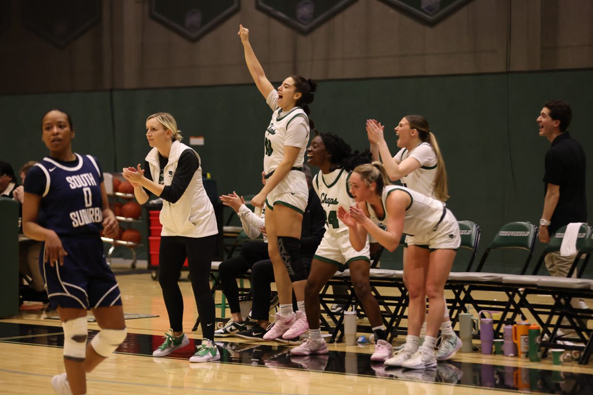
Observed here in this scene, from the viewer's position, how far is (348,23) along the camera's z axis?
22889 millimetres

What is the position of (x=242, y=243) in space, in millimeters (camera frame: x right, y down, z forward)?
(-844, 707, 24484)

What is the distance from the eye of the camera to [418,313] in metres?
10.3

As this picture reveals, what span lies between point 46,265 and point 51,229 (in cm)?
18

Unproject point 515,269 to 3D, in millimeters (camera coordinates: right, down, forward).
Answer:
(2861, 949, 20663)

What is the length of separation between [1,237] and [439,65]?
8598mm

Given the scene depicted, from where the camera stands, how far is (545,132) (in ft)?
40.9

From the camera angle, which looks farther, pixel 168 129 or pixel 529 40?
pixel 529 40

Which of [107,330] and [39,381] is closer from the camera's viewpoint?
[107,330]

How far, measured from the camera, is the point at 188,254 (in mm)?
10937

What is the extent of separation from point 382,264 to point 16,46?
9.03m

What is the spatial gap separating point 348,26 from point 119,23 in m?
5.08

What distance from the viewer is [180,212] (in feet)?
35.5

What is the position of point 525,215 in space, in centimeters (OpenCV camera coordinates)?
(301, 23, 2072)

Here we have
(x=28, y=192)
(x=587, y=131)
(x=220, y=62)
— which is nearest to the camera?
(x=28, y=192)

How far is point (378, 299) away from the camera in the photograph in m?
13.0

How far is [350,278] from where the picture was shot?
41.4ft

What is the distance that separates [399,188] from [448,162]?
12.1 metres

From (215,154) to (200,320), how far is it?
14.2 m

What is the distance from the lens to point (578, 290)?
10.7 m

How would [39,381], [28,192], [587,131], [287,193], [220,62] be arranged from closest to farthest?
[28,192]
[39,381]
[287,193]
[587,131]
[220,62]

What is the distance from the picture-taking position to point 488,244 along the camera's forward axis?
2129 cm
